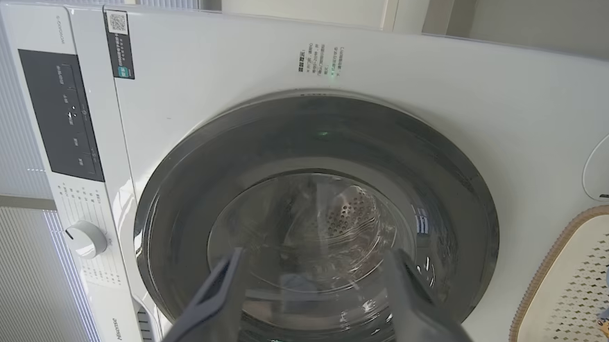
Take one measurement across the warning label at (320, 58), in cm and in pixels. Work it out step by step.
Actual size ≈ 4.3 cm
Opposite edges: (299, 56), (342, 62)
Size in the image = √((342 - 299)² + (62 - 56)²) = 43 px
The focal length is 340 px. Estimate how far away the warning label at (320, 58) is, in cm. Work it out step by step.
Distance = focal length · actual size / size in the image = 340 · 4.3 / 43 = 34.0 cm
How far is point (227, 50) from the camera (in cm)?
33.0
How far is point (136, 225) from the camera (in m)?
0.39
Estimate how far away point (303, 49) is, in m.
0.33
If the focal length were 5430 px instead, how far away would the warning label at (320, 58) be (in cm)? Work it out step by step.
Distance = focal length · actual size / size in the image = 5430 · 4.3 / 43 = 543.0 cm
